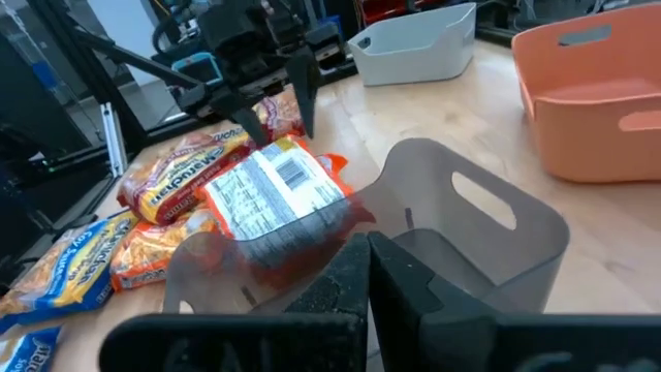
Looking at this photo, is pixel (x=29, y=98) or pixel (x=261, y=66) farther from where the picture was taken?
pixel (x=29, y=98)
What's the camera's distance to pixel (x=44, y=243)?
around 492 millimeters
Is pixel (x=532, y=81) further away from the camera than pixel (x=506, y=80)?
no
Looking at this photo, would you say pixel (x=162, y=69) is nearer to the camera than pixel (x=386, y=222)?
no
